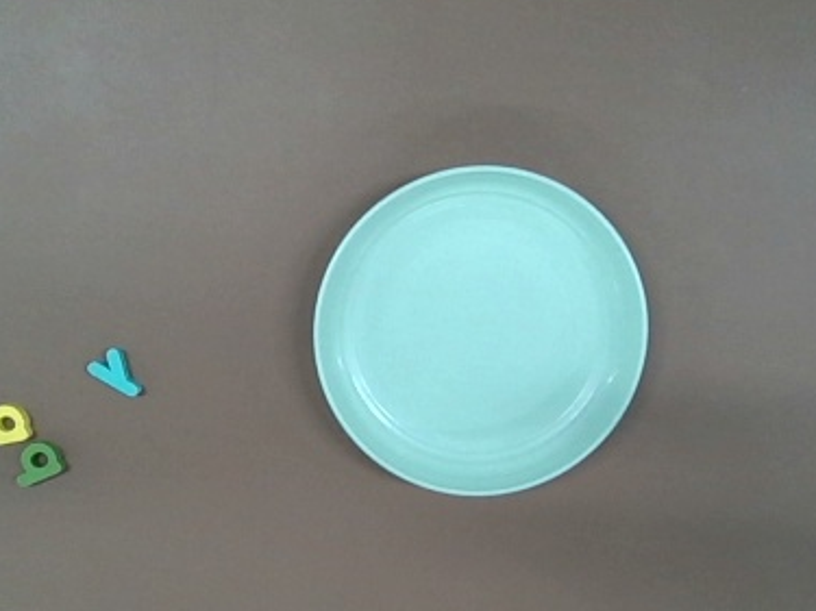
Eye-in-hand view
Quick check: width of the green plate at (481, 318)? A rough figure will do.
0.20 meters

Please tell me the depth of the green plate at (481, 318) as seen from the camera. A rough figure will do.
0.52 meters

